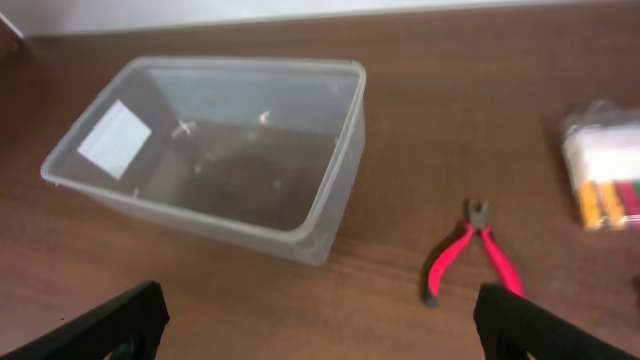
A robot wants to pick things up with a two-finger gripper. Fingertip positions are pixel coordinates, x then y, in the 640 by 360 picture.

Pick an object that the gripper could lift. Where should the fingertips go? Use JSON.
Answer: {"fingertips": [[448, 224], [470, 274]]}

